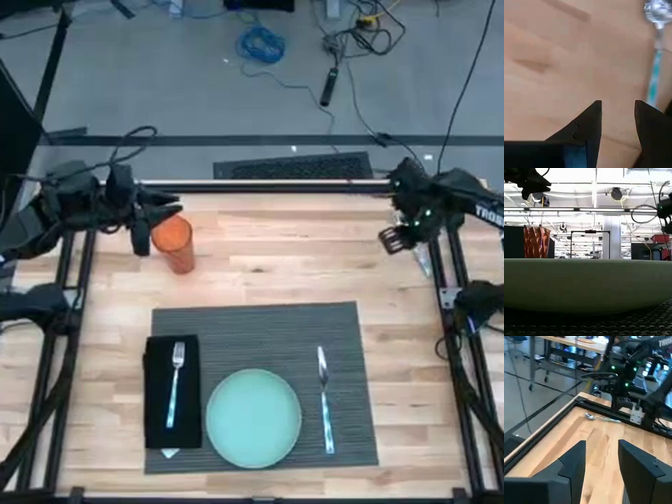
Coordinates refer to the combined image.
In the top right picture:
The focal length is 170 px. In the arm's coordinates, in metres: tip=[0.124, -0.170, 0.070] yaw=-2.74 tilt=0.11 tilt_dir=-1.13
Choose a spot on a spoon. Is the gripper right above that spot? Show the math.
Spoon: pixel (656, 46)
Spot straight below the gripper: (610, 75)
Gap right in the picture ≈ 0.051 m
Gap up in the picture ≈ 0.035 m
Picture right, in the arm's axes = (cos(yaw), sin(yaw)) = (cos(-2.74), sin(-2.74)) = (-0.920, -0.391)
Picture up, in the arm's axes = (-sin(yaw), cos(yaw)) = (0.391, -0.920)
Move = gap right * picture right + gap up * picture up = 0.051 * (-0.920, -0.391) + 0.035 * (0.391, -0.920) = (-0.033, -0.052) m
New position = tip + move = (0.124, -0.170) + (-0.033, -0.052) = (0.091, -0.222) m
Distance to move = sqrt((-0.033)^2 + (-0.052)^2) = 0.062 m
Lined up (within 0.02 m)? 0.062 >= 0.02, so no
